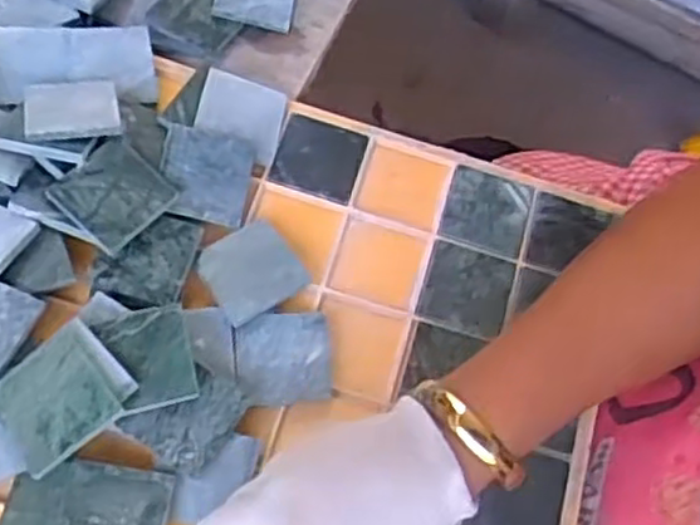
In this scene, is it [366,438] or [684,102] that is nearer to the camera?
[366,438]

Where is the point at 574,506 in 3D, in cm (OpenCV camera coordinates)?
(11.8, 12.8, 45.3)

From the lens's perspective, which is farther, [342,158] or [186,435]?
[342,158]

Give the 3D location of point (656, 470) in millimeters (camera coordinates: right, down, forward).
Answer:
(147, 100, 414)

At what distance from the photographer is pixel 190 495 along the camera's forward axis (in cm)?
43.0

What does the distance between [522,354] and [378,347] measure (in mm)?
101

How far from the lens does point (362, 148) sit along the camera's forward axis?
20.18 inches

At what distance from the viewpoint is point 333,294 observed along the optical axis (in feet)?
1.575

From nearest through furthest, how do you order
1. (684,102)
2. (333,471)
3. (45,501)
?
(333,471) → (45,501) → (684,102)

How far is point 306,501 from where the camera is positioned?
0.361m

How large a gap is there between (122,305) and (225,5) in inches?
8.29

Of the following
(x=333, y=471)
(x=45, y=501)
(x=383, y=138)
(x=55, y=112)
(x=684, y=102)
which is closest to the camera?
(x=333, y=471)

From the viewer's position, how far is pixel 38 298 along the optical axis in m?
0.444

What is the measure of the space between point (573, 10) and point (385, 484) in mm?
894

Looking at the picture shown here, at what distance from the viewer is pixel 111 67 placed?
505 millimetres

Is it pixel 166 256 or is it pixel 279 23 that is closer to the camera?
pixel 166 256

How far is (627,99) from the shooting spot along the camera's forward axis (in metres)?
1.105

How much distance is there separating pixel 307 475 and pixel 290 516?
0.064ft

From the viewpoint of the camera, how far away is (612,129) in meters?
1.130

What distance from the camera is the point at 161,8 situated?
0.536 metres

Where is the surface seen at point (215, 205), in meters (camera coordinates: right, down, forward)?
(-0.074, -0.031, 0.479)

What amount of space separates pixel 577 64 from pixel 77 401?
2.892 ft

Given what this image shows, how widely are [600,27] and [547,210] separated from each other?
671mm
